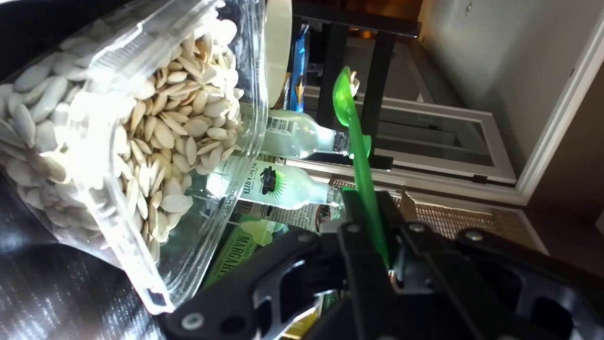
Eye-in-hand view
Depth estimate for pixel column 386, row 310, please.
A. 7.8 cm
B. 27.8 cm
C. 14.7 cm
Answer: A. 7.8 cm
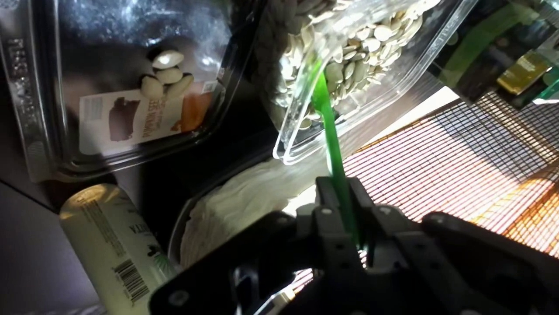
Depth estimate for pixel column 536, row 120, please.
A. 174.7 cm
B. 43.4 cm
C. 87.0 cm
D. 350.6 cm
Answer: A. 174.7 cm
